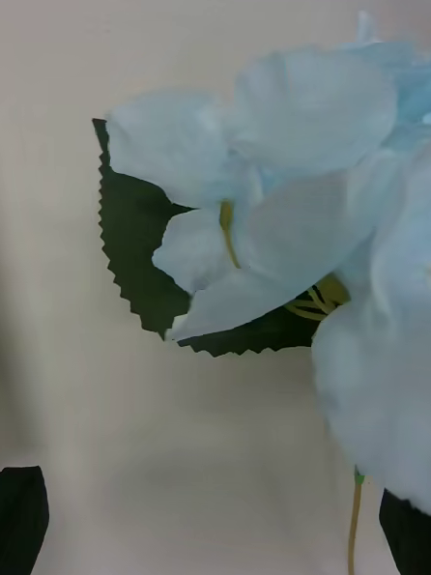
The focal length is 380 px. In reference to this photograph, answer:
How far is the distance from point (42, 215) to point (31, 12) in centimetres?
6.9

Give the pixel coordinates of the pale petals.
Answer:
[314,203]

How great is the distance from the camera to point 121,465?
0.17 meters

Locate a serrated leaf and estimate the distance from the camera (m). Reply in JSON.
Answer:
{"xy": [131, 242], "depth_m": 0.149}

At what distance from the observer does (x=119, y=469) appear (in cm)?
16.9

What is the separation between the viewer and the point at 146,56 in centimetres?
13.7

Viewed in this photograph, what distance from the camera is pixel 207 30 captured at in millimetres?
137

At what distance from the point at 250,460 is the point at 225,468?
0.49 inches

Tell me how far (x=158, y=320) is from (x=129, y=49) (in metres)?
0.10

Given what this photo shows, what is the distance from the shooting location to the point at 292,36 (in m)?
0.14

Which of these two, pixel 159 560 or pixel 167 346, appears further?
pixel 159 560

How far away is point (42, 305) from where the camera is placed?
15.0 centimetres

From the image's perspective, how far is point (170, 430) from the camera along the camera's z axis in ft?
0.55

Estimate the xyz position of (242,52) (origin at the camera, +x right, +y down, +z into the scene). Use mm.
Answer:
(10, -88, 141)

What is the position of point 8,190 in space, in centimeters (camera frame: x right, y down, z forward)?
(-7.7, -3.6, 14.0)

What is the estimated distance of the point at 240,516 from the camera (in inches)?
7.21

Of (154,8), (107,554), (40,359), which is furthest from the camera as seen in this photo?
(107,554)

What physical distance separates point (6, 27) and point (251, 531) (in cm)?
23.6

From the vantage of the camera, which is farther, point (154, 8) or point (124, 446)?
point (124, 446)
